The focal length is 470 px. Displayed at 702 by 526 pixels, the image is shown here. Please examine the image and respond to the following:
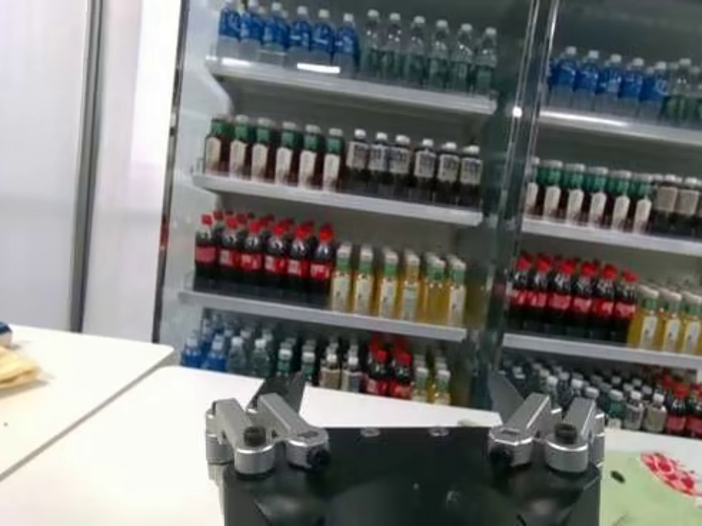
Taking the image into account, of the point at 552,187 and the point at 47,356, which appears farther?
the point at 552,187

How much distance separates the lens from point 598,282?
4.699 ft

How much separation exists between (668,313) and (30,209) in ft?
8.12

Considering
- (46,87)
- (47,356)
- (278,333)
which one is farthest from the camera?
(46,87)

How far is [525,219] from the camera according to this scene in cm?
142.7

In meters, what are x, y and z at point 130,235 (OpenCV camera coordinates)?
(-0.968, -0.121, 2.103)

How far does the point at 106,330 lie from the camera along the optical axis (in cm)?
213.9

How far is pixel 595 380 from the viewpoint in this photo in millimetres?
1529

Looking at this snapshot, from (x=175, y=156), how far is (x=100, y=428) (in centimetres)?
98.6

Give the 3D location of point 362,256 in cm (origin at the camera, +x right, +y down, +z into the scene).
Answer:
(3.6, -1.9, 143.0)

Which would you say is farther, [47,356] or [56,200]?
[56,200]

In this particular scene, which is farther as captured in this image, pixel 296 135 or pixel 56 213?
pixel 56 213

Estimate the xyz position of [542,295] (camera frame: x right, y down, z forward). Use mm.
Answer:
(588, 99, 1424)

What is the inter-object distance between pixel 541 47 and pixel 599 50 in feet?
1.51

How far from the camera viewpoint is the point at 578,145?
1612mm

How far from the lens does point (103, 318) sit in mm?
2134

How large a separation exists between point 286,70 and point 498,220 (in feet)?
2.47

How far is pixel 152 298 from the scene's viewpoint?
213.2cm

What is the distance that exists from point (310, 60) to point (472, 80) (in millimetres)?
498

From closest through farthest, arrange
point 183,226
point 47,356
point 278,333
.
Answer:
point 47,356, point 183,226, point 278,333

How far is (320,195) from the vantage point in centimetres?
140.0

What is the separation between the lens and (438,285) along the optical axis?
1.44m

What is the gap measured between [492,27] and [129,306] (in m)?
1.84
